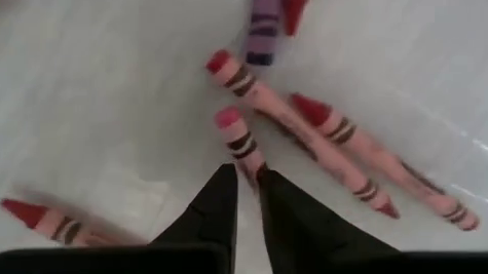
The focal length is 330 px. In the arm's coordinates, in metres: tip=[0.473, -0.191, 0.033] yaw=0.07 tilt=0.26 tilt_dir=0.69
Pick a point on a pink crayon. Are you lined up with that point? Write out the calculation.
Pink crayon: at (239, 142)
Going straight down, the gripper lands at: (252, 177)
Gap right in the image ≈ -0.005 m
Gap up in the image ≈ 0.013 m
Image right, in the arm's axes = (cos(yaw), sin(yaw)) = (cos(0.07), sin(0.07)) = (0.998, 0.070)
Image up, in the arm's axes = (-sin(yaw), cos(yaw)) = (-0.070, 0.998)
Move = gap right · image right + gap up · image up = -0.005 · (0.998, 0.070) + 0.013 · (-0.070, 0.998) = (-0.006, 0.013) m
Target = tip + move = (0.473, -0.191) + (-0.006, 0.013) = (0.467, -0.178) m
Distance to move = √((-0.006)² + 0.013²) = 0.014 m
Lined up (within 0.02 m)? 0.014 < 0.02, so yes
